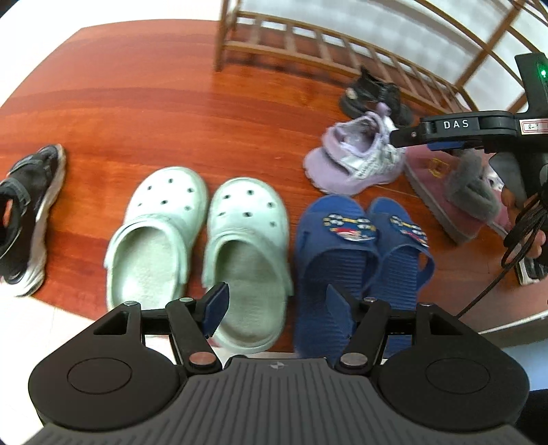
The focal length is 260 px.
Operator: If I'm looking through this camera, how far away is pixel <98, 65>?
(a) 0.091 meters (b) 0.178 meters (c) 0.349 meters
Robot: (c)
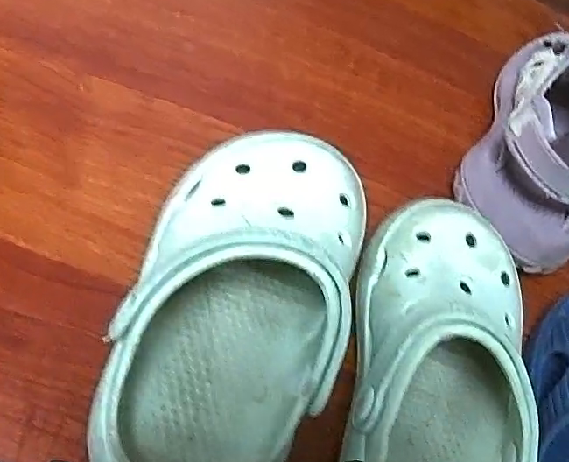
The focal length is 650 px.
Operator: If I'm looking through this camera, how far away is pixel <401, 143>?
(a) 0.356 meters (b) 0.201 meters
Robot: (a)
